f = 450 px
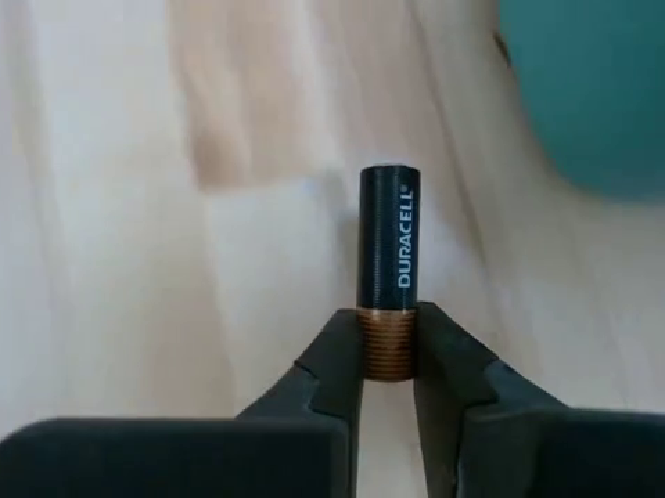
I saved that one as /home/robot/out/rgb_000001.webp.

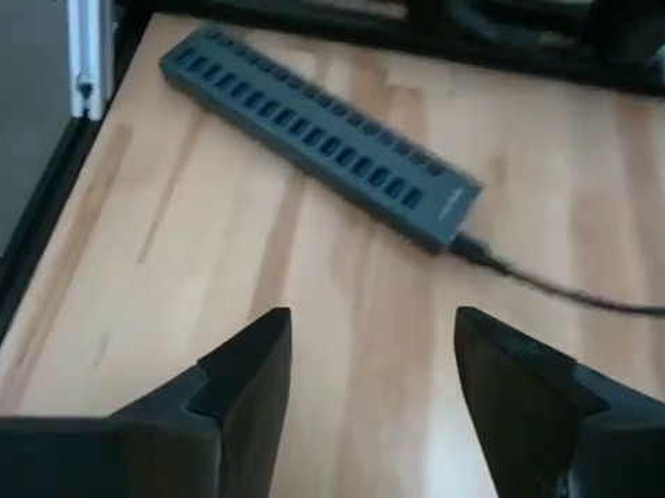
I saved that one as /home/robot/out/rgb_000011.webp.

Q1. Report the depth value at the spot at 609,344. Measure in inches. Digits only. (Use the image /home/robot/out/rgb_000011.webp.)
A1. 10.4

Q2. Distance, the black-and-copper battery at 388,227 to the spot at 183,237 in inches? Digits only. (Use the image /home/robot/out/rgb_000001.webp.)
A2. 2.5

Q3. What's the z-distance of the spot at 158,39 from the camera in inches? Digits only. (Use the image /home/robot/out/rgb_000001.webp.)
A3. 5.4

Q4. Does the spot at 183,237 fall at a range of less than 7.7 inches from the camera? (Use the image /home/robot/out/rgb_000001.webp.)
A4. Yes

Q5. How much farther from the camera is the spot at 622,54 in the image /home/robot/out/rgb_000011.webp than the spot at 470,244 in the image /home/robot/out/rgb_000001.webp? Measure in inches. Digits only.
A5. 7.8

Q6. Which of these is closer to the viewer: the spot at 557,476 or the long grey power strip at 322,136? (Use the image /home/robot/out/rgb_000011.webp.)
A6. spot at 557,476

